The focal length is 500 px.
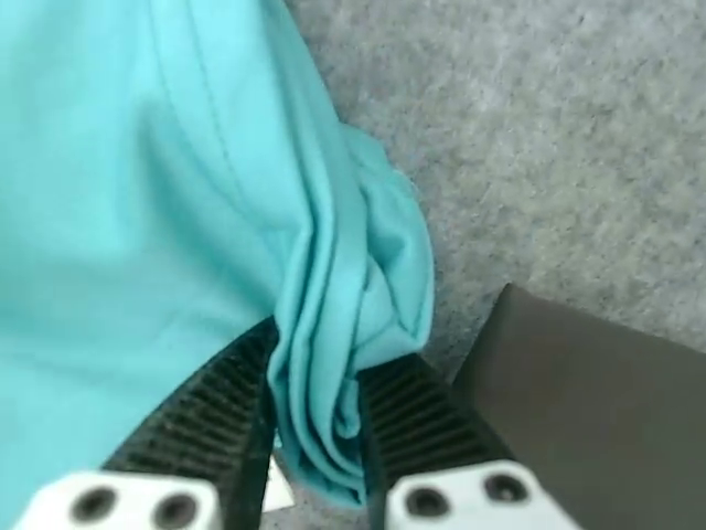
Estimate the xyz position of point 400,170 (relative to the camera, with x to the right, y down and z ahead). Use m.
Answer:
(0.014, -0.022, 0.125)

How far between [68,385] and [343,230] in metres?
0.09

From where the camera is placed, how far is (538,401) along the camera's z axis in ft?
0.45

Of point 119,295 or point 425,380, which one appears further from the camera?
point 119,295

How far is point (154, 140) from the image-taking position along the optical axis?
118 mm

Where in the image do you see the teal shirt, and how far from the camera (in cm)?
(145, 199), 12.1 cm

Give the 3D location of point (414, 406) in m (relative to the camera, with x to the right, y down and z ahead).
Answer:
(0.013, 0.029, 0.099)

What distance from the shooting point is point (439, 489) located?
0.252 feet

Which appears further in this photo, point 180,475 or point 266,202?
point 266,202

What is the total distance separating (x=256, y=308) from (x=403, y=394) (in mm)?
46

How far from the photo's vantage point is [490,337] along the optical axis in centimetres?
13.4

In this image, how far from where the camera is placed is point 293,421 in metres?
0.11

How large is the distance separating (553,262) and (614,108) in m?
0.04

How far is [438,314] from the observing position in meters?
0.14

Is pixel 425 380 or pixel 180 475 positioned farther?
pixel 425 380

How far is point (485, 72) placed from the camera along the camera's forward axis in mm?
120

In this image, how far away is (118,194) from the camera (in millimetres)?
122

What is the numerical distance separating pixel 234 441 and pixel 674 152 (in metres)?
0.12
